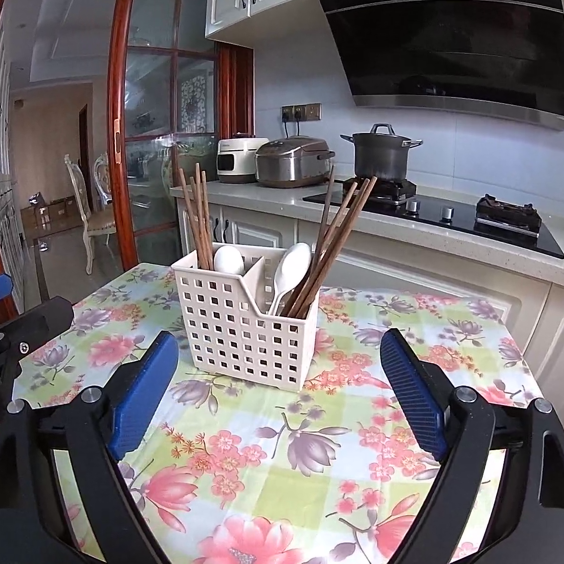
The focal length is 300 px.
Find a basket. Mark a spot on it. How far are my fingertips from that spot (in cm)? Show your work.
Where the fingertips would meet: pixel (282, 339), depth: about 12.9 cm
Basket: pixel (234, 340), depth: about 31.2 cm
Ahead = object depth - fingertip depth = 31.2 - 12.9 = 18.3 cm
Right of the fingertips: about -5.1 cm
Down from the fingertips: about 5.3 cm
Straight-line distance = sqrt(ahead^2 + right^2 + down^2) = sqrt(18.3^2 + (-5.1)^2 + 5.3^2) = 19.7 cm
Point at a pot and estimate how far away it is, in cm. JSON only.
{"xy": [380, 154], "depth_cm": 87.6}
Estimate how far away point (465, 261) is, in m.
0.588
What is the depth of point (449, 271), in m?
0.625
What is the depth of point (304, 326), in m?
0.279
